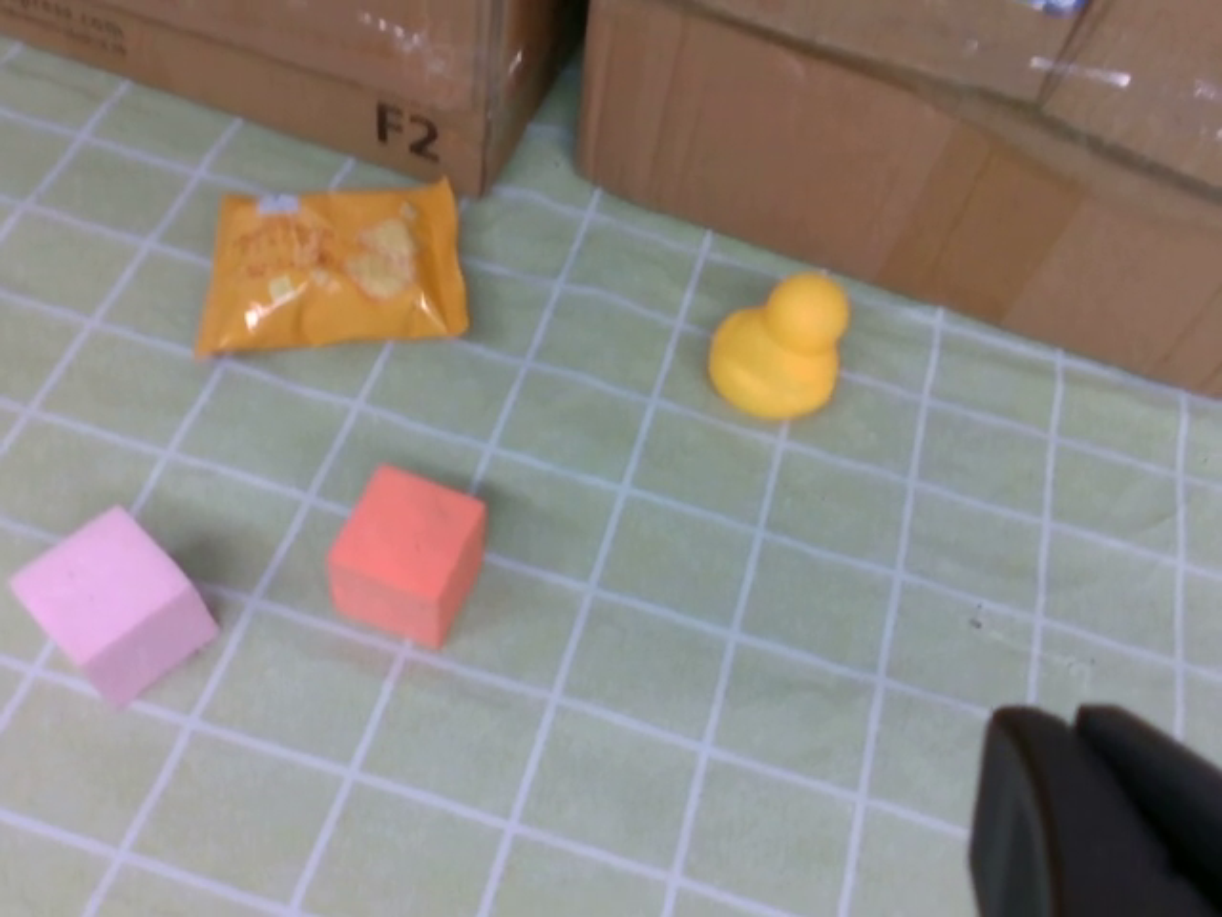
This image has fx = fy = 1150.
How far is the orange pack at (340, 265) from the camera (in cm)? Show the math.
Actual span ≈ 8.4 cm
Endpoints: (212, 276), (457, 256)
Span in pixels = √((457 − 212)² + (276 − 256)²) = 246 px
Distance from the camera = focal length × actual span / span in pixels = 1150 × 8.4 / 246 = 39.3 cm
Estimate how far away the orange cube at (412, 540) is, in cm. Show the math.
Actual span ≈ 4.7 cm
Endpoints: (379, 627), (434, 484)
Span in pixels = √((434 − 379)² + (627 − 484)²) = 153 px
Distance from the camera = focal length × actual span / span in pixels = 1150 × 4.7 / 153 = 35.3 cm
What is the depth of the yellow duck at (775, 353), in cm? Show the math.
Actual span ≈ 4.9 cm
Endpoints: (762, 416), (792, 278)
Span in pixels = √((792 − 762)² + (416 − 278)²) = 141 px
Distance from the camera = focal length × actual span / span in pixels = 1150 × 4.9 / 141 = 40.0 cm
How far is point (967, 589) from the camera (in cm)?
39.1
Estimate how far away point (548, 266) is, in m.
0.44
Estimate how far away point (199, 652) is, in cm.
34.3
